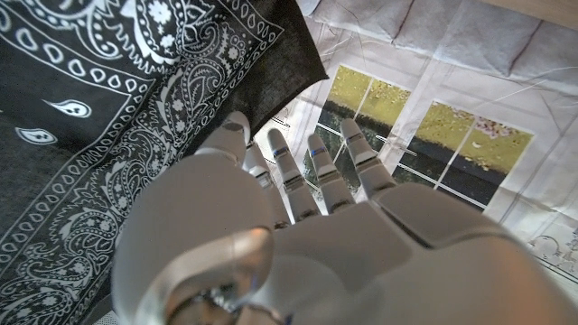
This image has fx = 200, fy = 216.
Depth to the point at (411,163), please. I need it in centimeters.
39.6 cm
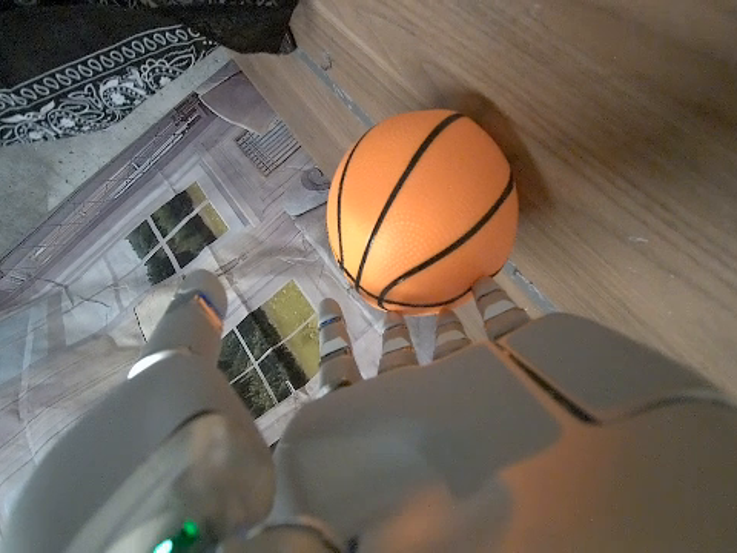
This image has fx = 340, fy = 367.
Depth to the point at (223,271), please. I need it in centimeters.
63.0 cm
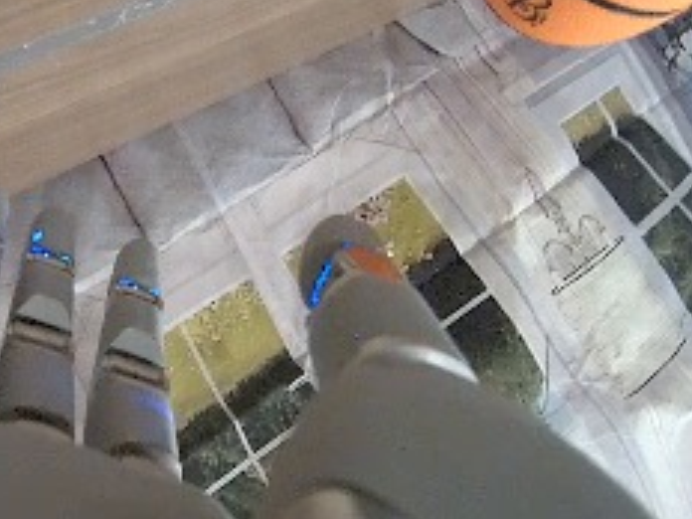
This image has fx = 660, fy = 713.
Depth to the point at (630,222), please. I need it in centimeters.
80.8 cm
